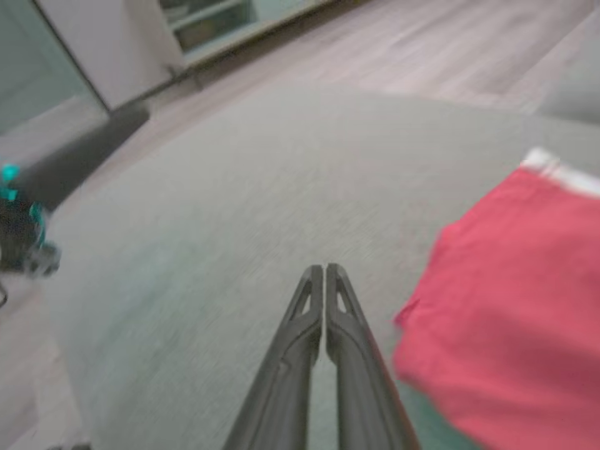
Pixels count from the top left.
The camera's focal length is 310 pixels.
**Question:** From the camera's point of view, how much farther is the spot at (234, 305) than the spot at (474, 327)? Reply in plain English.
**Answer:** I'd say 10.6 centimeters.

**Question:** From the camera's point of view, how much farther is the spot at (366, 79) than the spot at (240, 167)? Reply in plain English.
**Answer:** I'd say 101.8 centimeters.

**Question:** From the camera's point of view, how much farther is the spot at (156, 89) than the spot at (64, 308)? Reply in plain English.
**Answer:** I'd say 172.1 centimeters.

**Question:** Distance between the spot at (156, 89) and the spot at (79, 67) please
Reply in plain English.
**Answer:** Somewhere around 40.6 centimeters.

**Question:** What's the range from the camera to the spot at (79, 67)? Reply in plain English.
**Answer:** It's roughly 176.0 centimeters from the lens.

